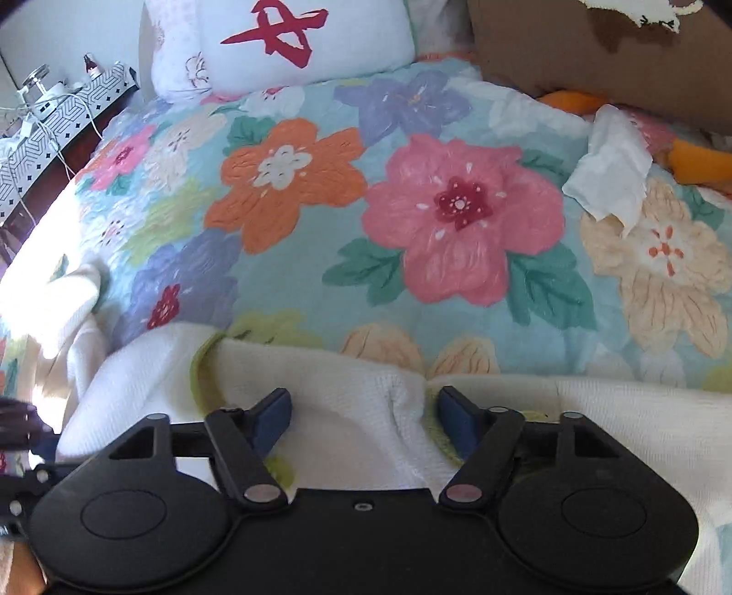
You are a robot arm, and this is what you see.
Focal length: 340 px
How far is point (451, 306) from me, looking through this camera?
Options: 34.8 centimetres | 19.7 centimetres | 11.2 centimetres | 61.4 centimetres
19.7 centimetres
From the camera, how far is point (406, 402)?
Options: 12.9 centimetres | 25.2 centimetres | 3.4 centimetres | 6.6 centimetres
12.9 centimetres
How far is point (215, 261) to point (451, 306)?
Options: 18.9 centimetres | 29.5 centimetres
18.9 centimetres
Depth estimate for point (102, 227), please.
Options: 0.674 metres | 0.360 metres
0.360 metres
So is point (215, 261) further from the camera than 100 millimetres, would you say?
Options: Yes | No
Yes
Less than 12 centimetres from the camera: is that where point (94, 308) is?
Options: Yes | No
No
